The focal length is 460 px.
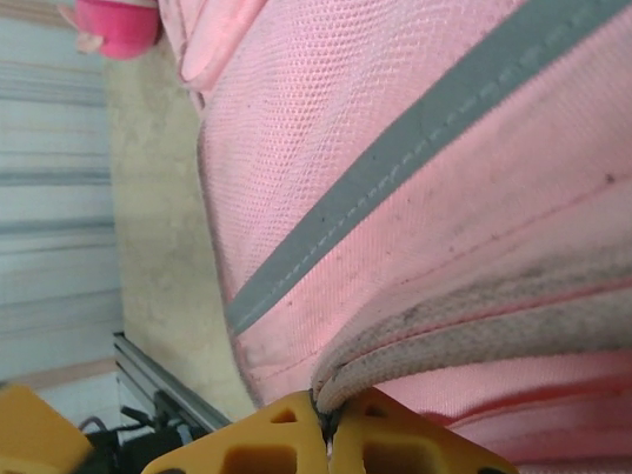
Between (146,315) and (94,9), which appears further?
(146,315)

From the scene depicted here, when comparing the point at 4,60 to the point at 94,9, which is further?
the point at 4,60

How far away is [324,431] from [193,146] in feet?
1.25

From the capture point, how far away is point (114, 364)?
2.472 ft

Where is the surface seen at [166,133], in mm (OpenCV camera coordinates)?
(-151, -104, 473)

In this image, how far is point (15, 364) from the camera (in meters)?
0.67

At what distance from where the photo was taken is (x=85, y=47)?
17.17 inches

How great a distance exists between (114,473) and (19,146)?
467mm

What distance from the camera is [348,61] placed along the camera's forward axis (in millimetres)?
122

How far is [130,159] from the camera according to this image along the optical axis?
583mm

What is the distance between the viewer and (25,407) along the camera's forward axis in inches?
6.06

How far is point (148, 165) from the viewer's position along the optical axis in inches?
20.76

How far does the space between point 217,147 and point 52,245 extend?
2.029ft

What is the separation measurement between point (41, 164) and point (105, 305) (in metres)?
0.23

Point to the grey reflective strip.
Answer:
[426,141]

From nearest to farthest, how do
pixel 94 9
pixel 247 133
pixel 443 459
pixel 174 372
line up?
1. pixel 443 459
2. pixel 247 133
3. pixel 94 9
4. pixel 174 372

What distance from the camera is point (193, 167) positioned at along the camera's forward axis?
1.397ft

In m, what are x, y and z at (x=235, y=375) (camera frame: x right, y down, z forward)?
(-0.068, 0.119, 0.396)
